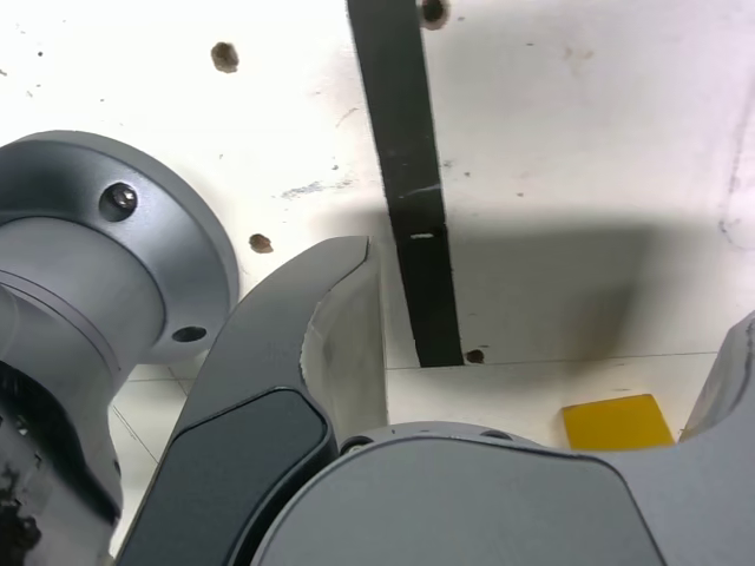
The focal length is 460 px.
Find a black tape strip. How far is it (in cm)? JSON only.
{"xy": [383, 24], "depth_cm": 13.1}
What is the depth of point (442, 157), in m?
0.15
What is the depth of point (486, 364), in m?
0.21
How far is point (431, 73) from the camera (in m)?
0.14
